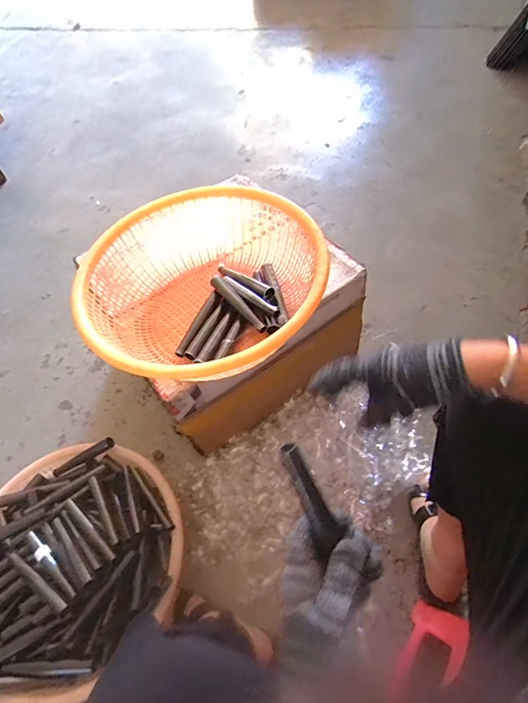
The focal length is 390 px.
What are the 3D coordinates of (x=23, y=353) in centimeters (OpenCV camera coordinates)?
(-67.6, 0.7, 110.7)

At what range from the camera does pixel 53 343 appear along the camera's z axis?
1.123 meters

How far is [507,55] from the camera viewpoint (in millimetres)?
1687

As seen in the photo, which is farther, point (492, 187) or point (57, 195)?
point (57, 195)

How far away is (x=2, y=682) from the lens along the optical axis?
1.977ft

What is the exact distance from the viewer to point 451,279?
1.134m

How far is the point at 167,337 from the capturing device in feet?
2.342

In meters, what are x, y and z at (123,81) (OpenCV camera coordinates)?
(-0.686, -1.323, 1.929)

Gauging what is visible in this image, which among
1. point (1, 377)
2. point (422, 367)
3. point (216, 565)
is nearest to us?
point (422, 367)

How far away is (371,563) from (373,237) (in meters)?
1.053

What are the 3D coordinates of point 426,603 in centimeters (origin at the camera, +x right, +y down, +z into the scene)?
(27.7, 43.0, 67.3)

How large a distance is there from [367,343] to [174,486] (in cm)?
57.7

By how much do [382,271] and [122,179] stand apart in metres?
1.035

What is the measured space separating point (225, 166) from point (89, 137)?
26.66 inches

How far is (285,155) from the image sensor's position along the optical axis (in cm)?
145.8

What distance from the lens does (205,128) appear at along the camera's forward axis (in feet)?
5.286

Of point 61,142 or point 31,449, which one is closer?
point 31,449

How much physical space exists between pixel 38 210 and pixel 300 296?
122.8cm

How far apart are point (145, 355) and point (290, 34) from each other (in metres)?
2.127

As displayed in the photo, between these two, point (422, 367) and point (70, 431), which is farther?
point (70, 431)

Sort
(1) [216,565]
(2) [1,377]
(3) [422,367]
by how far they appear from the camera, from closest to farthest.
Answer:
(3) [422,367] < (1) [216,565] < (2) [1,377]

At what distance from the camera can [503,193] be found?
1275 mm

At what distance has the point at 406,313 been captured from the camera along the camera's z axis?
1.066 metres
